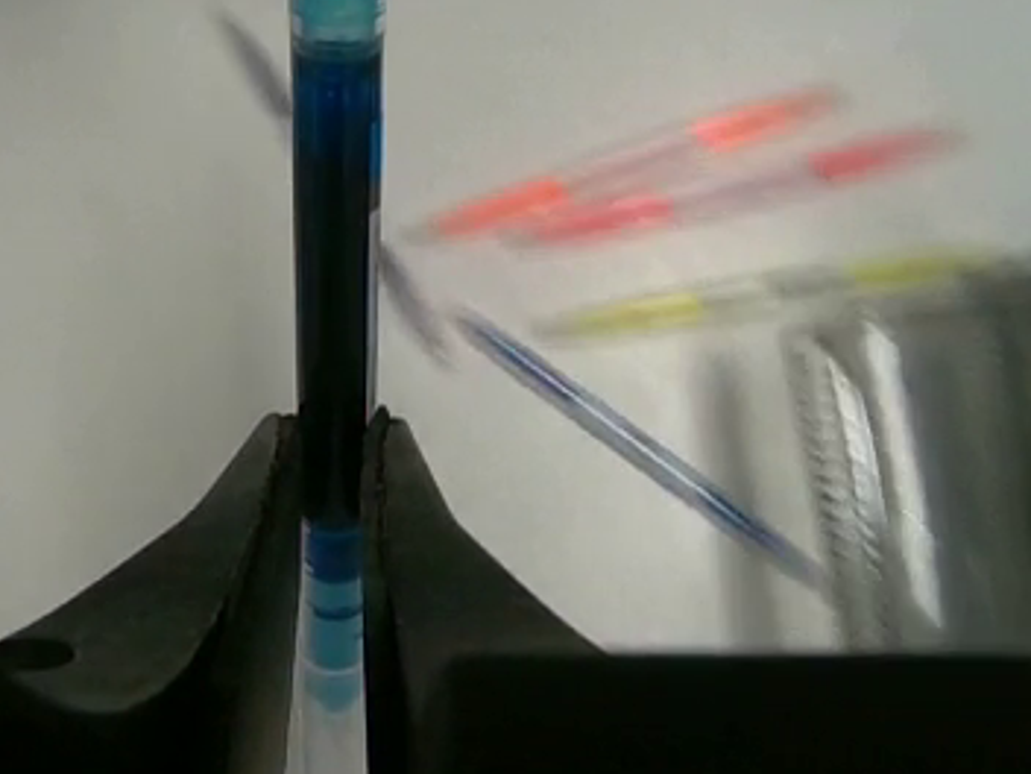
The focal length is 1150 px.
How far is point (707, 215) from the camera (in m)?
0.39
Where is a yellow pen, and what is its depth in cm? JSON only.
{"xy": [721, 300], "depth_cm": 38.5}
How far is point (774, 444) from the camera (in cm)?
38.0
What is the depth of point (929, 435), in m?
0.37
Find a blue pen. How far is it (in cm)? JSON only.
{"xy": [525, 365], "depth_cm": 38.9}
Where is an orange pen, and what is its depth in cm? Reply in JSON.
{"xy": [748, 124], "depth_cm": 38.8}
